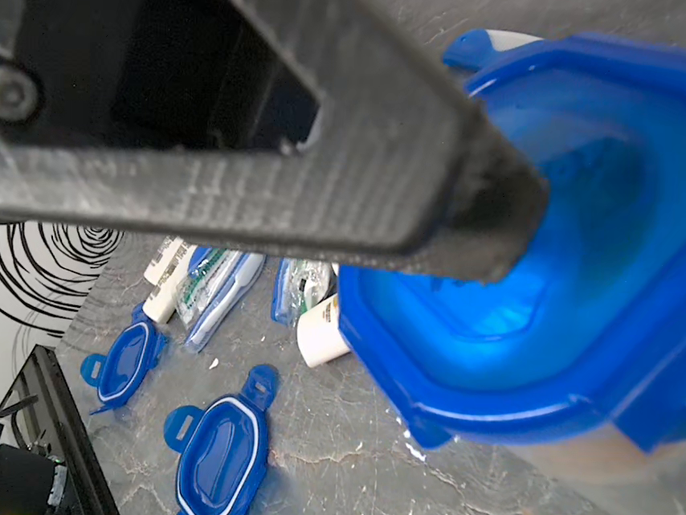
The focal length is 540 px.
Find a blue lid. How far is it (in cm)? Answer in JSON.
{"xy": [646, 285], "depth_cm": 8.3}
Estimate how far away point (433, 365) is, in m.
0.105
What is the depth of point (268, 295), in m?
0.424
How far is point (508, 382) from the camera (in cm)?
9.3
